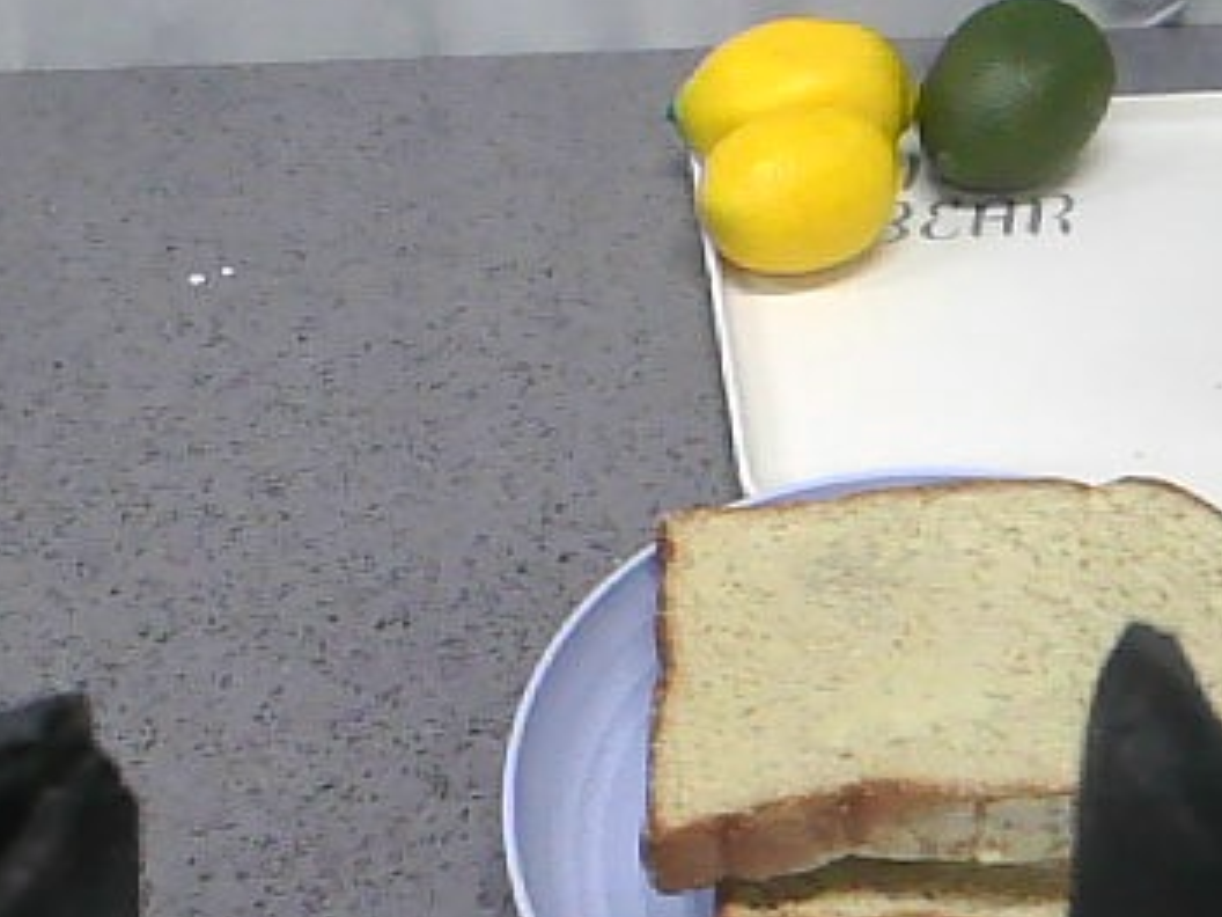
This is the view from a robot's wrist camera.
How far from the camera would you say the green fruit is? About 616 mm.
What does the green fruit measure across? About 64 mm.
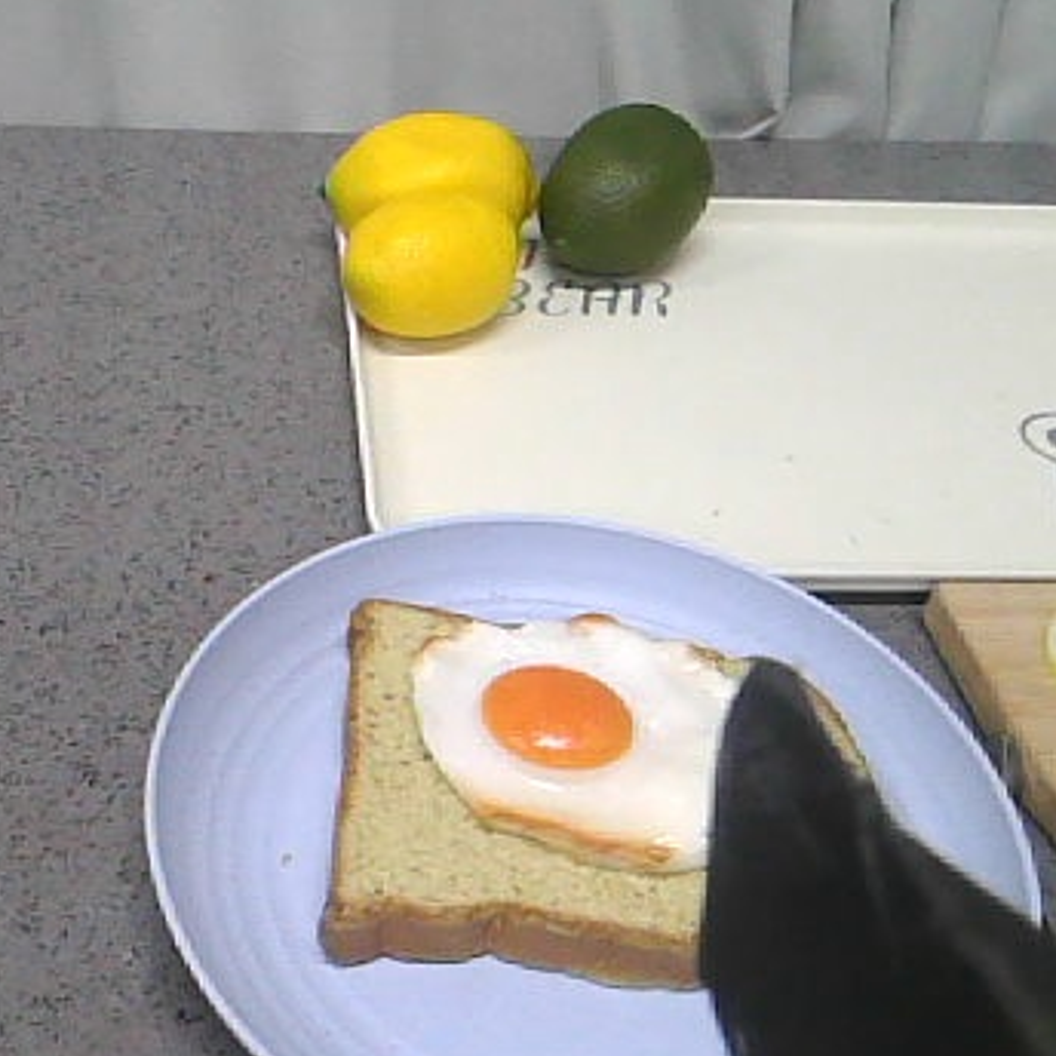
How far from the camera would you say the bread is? About 372 mm.
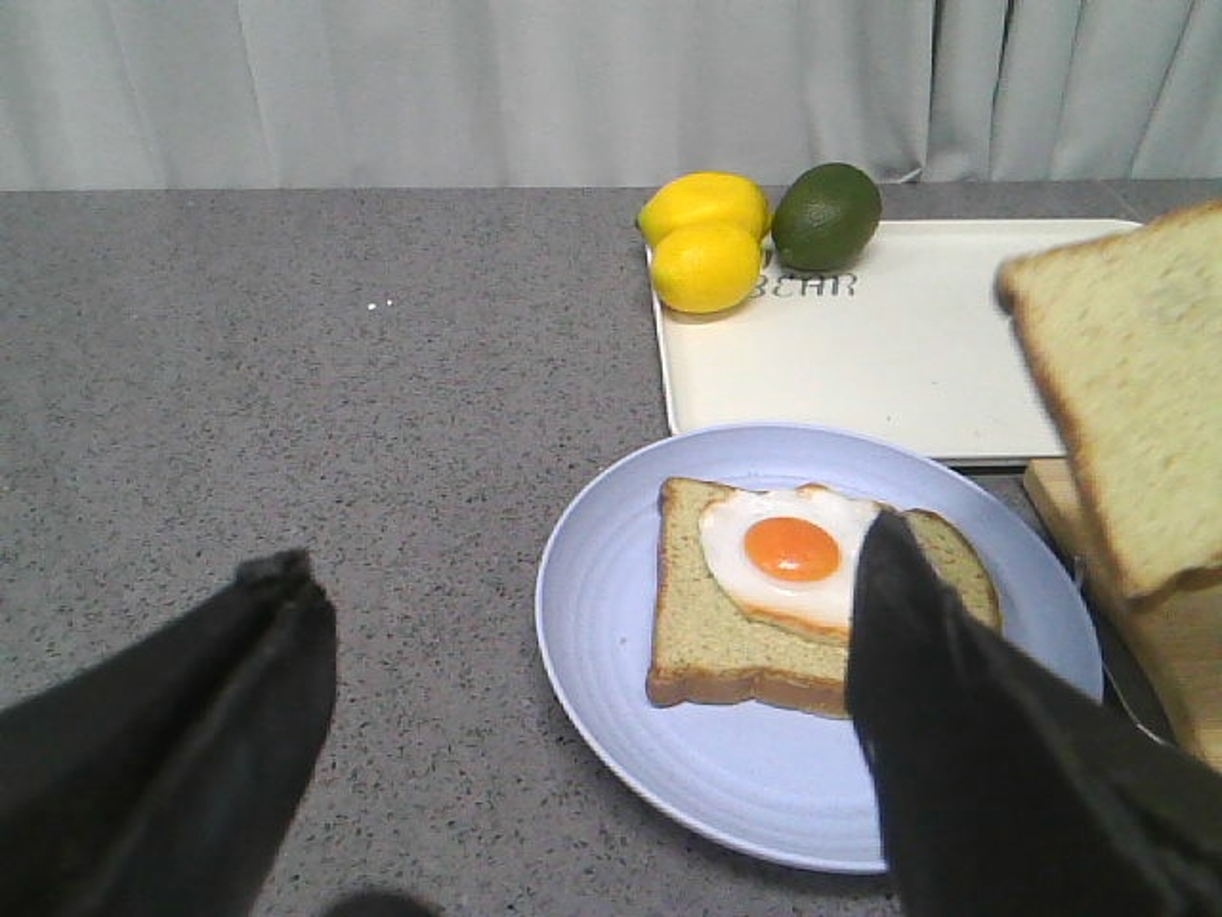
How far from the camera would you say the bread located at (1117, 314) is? About 291 mm.
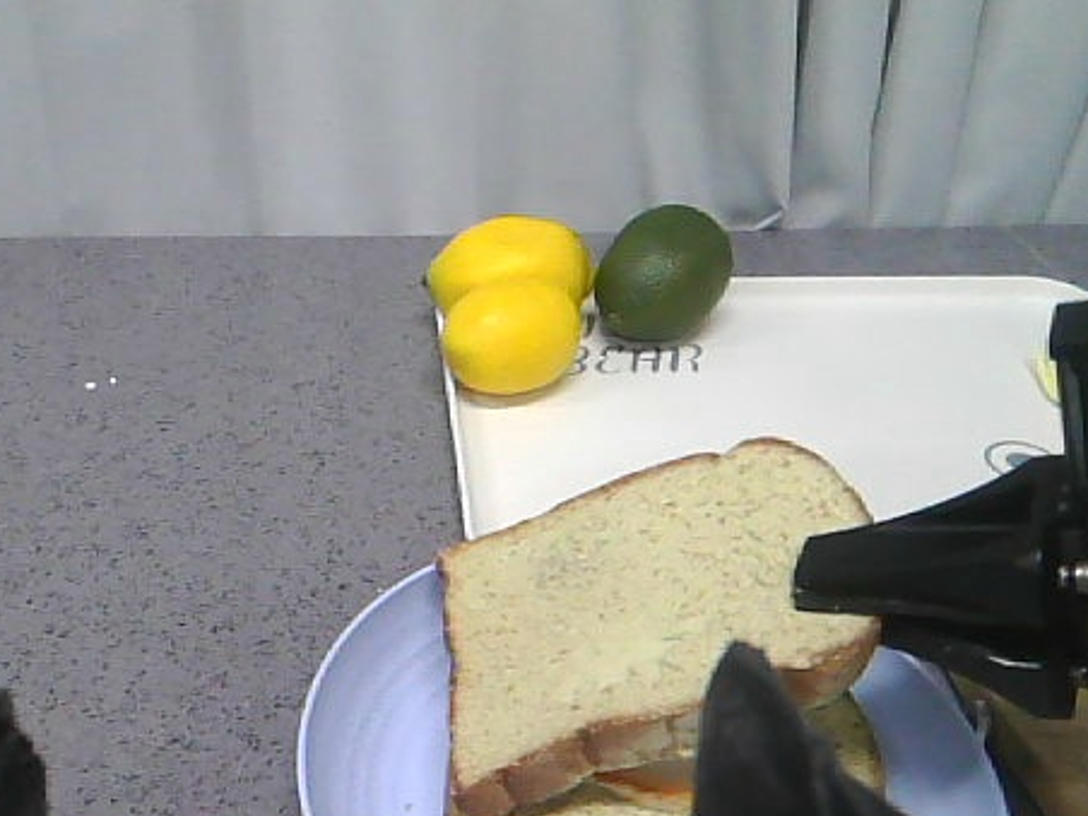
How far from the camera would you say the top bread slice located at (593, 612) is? About 391 mm.
